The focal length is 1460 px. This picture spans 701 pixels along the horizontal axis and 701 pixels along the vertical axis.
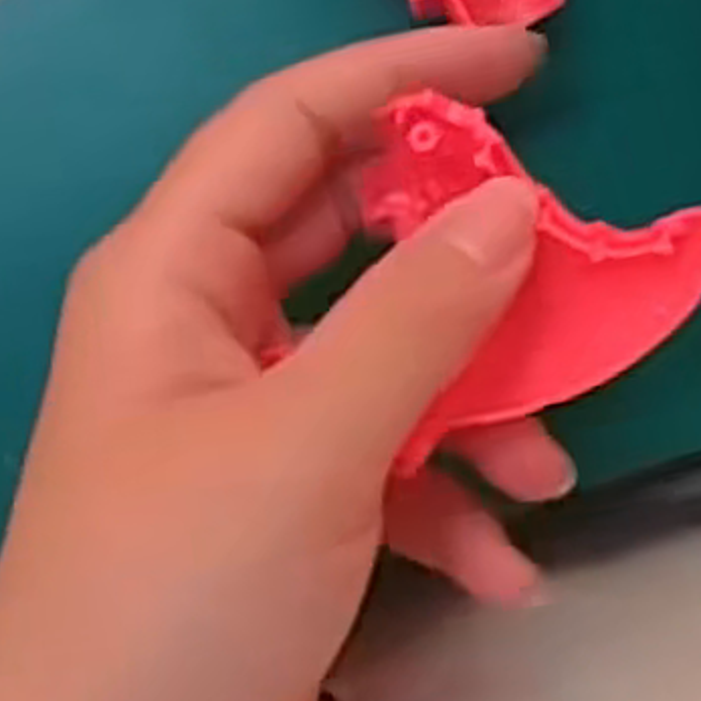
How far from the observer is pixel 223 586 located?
0.674ft

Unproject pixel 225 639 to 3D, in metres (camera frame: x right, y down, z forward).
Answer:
(-0.018, 0.039, 0.209)

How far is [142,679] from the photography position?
0.209m

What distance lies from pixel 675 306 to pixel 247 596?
0.246 ft

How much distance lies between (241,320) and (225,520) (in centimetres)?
3.8

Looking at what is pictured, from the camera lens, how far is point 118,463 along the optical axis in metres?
0.210

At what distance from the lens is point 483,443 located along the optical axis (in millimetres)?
237

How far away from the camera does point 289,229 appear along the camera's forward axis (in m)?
0.252

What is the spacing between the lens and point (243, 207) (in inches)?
9.00

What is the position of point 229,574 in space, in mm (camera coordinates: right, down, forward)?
(-17, 30, 205)

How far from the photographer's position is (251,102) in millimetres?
236

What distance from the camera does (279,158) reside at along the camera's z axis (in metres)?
0.232

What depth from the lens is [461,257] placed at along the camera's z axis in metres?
0.222

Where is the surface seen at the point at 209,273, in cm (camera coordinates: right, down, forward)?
(-2.2, -1.2, 22.4)
